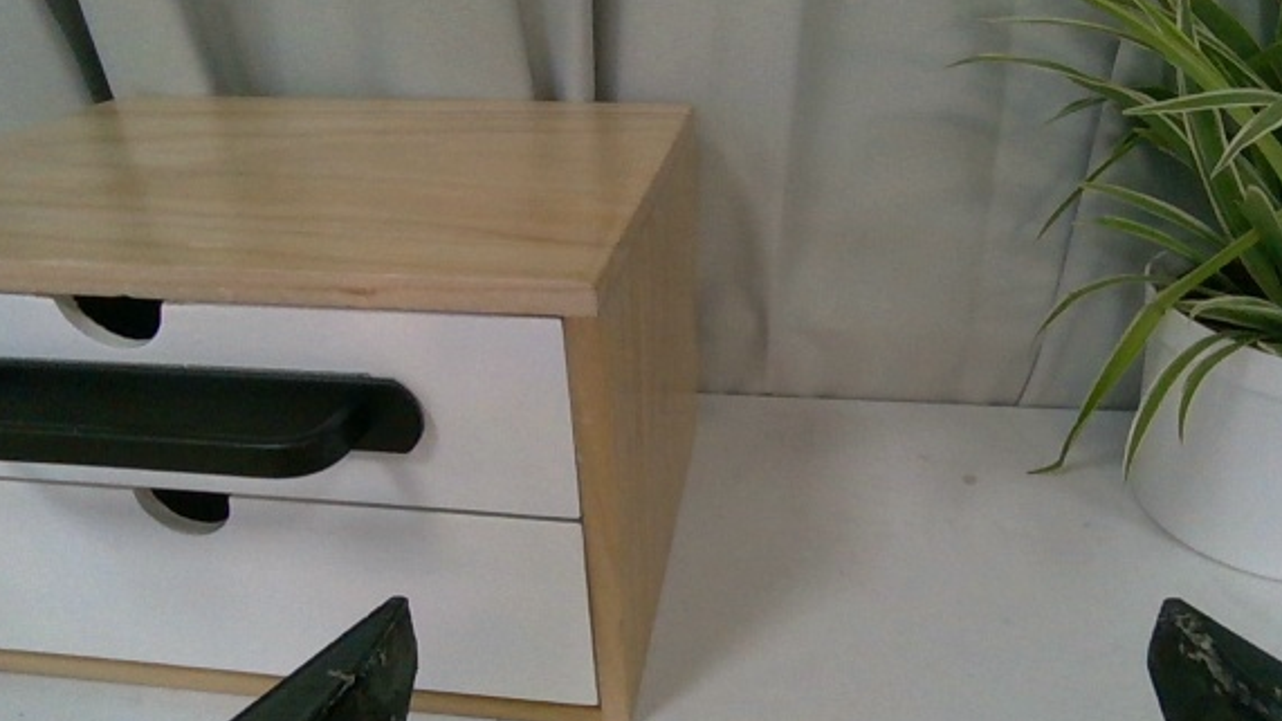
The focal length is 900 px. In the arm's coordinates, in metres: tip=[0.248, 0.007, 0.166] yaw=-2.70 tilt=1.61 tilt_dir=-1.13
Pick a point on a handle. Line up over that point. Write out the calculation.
Handle: at (187, 421)
Going straight down, the gripper lands: below the image
Error right in the image ≈ -0.175 m
Error up in the image ≈ 0.178 m
Image right, in the arm's axes = (cos(yaw), sin(yaw)) = (cos(-2.70), sin(-2.70)) = (-0.904, -0.427)
Image up, in the arm's axes = (-sin(yaw), cos(yaw)) = (0.427, -0.904)
Move = error right × image right + error up × image up = -0.175 × (-0.904, -0.427) + 0.178 × (0.427, -0.904) = (0.234, -0.086) m
Goal = tip + move = (0.248, 0.007) + (0.234, -0.086) = (0.482, -0.079) m
Length of the move = √(0.234² + (-0.086)²) = 0.249 m
Already lined up (within 0.02 m)? 0.249 ≥ 0.02, so no
